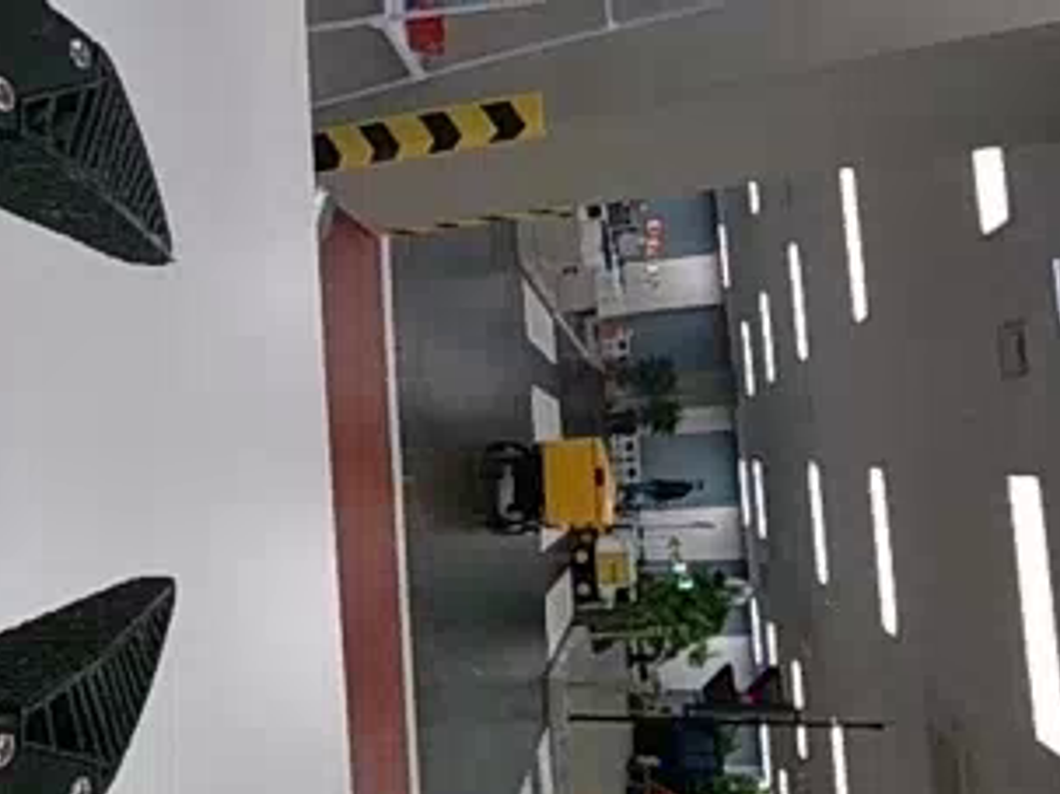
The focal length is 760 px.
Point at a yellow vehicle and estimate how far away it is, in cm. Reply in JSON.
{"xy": [554, 480], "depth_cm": 478.9}
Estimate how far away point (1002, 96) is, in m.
2.15
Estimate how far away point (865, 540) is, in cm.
648.5
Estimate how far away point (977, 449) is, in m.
4.05
